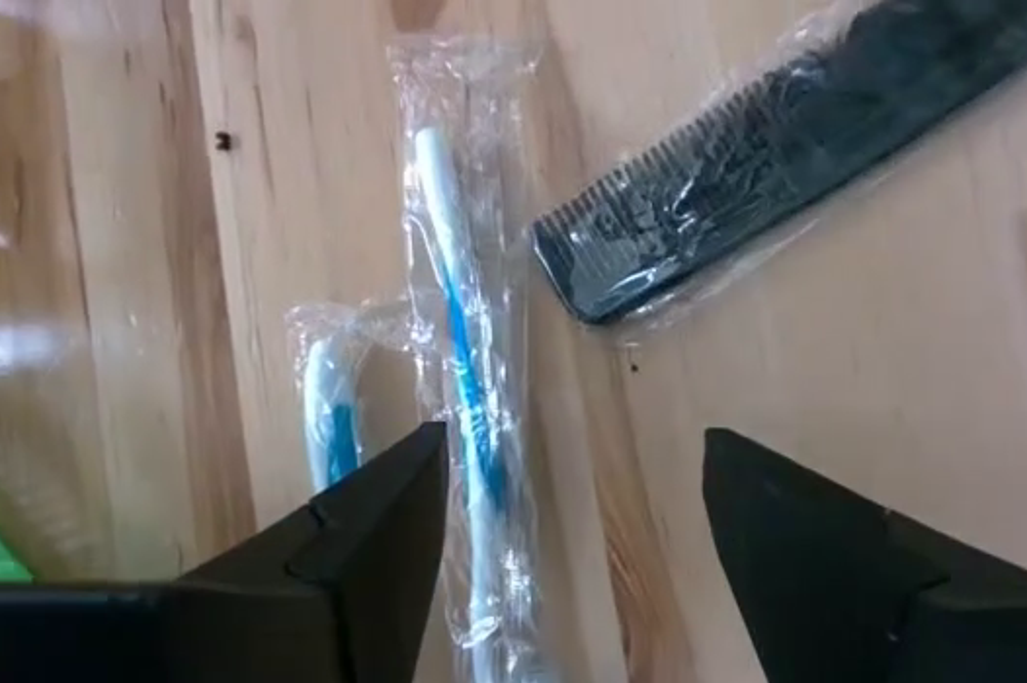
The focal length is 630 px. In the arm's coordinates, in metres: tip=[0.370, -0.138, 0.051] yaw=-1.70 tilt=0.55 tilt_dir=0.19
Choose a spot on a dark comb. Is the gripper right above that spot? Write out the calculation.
Dark comb: at (768, 118)
Spot straight below the gripper: (597, 469)
Gap right in the picture ≈ 0.043 m
Gap up in the picture ≈ 0.080 m
Picture right, in the arm's axes = (cos(yaw), sin(yaw)) = (cos(-1.70), sin(-1.70)) = (-0.129, -0.992)
Picture up, in the arm's axes = (-sin(yaw), cos(yaw)) = (0.992, -0.129)
Move = gap right × picture right + gap up × picture up = 0.043 × (-0.129, -0.992) + 0.080 × (0.992, -0.129) = (0.074, -0.053) m
Goal = tip + move = (0.370, -0.138) + (0.074, -0.053) = (0.444, -0.191) m
Length of the move = √(0.074² + (-0.053)²) = 0.091 m
Lined up (within 0.02 m)? 0.091 ≥ 0.02, so no
